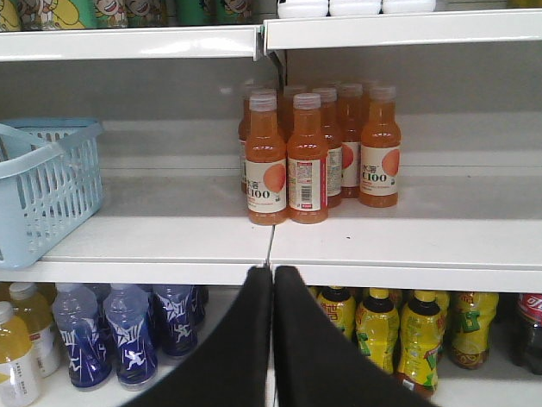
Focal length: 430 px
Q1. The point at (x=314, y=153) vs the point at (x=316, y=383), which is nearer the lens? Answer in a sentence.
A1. Between the point at (x=314, y=153) and the point at (x=316, y=383), the one that comes first in depth is the point at (x=316, y=383).

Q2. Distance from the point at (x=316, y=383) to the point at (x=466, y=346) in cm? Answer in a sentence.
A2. Between the point at (x=466, y=346) and the point at (x=316, y=383), the distance is 80 centimetres.

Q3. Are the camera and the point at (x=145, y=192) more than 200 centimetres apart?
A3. no

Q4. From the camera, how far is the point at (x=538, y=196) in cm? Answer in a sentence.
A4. The point at (x=538, y=196) lies at roughly 74 centimetres from the camera.

